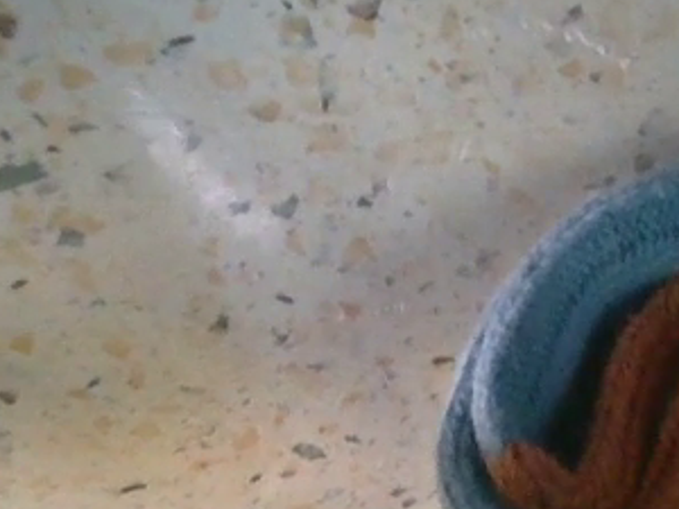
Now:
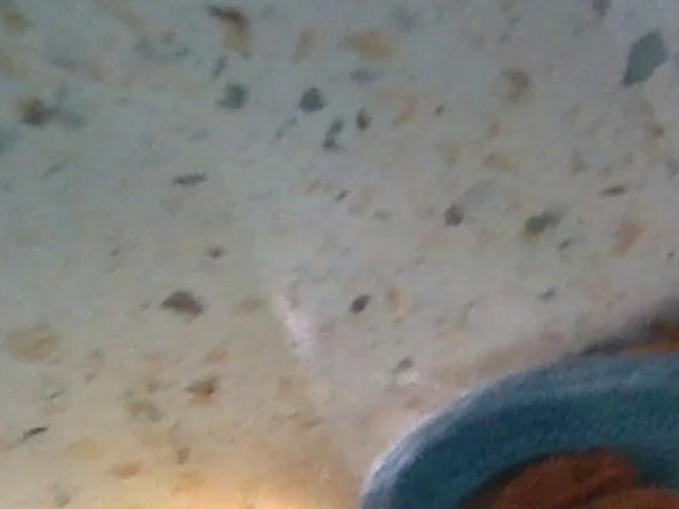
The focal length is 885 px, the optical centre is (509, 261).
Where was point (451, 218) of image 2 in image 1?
out of view
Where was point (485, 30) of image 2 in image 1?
out of view
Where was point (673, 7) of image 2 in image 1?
out of view
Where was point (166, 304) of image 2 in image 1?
out of view
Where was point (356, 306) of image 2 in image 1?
out of view
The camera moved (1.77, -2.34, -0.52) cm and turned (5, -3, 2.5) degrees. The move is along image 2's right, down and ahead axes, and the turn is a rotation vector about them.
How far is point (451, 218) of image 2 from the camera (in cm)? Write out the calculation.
Same point in image 1: out of view, so can't triangulate
Depth ≈ 7.0 cm
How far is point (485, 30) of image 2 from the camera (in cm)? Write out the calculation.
Same point in image 1: out of view, so can't triangulate
Depth ≈ 6.1 cm
